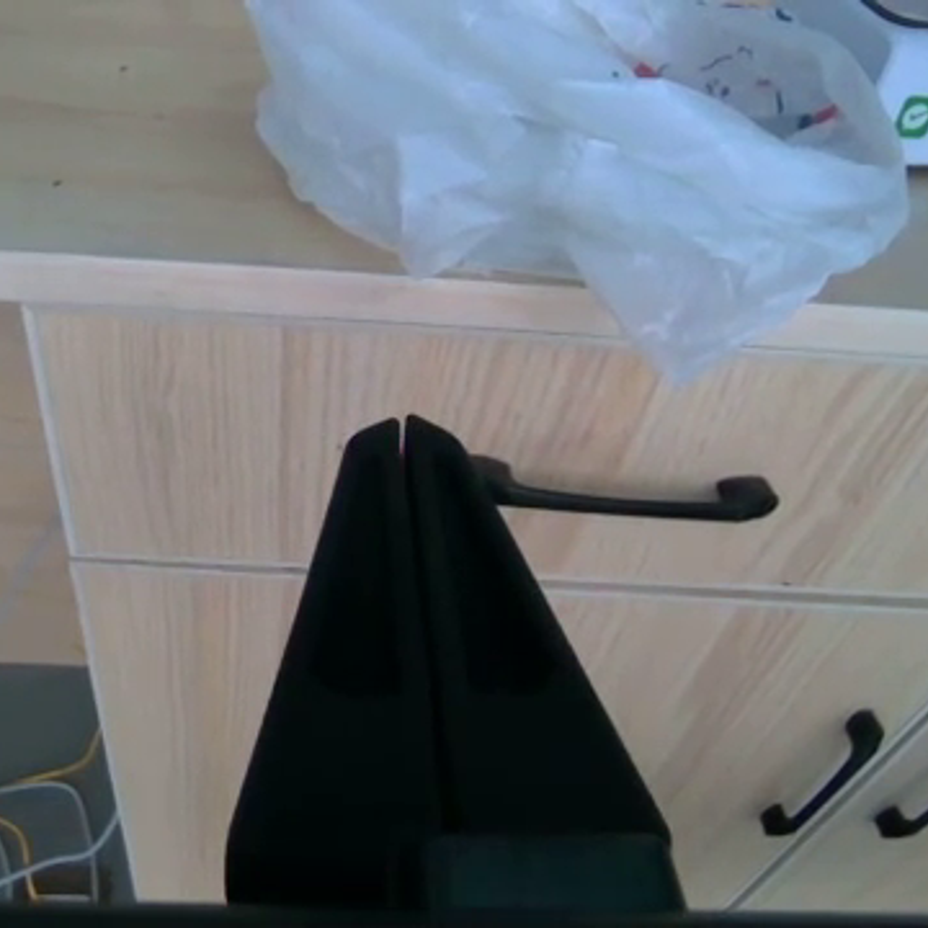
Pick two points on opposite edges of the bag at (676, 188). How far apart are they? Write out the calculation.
Physical size ≈ 18.2 cm
Endpoints: (292, 188), (906, 188)
Size in the image = 906 - 292 = 614 px
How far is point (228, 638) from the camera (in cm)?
38.6
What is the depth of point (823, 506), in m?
0.34
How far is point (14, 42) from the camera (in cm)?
39.9
